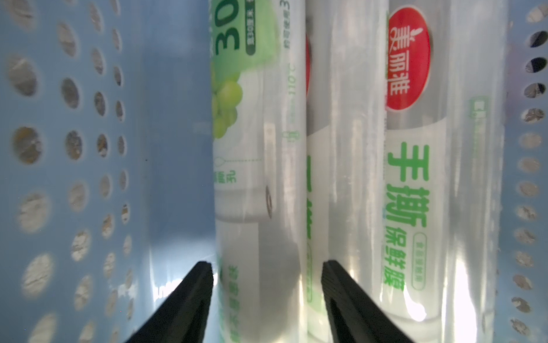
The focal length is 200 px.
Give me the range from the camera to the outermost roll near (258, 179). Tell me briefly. Somewhere near 3.4 inches.
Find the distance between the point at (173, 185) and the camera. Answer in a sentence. It's about 4.5 inches away.
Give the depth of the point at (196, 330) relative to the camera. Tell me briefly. Estimated at 3.4 inches.
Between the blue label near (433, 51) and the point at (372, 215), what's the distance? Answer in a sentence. This image doesn't seem to have a blue label in it.
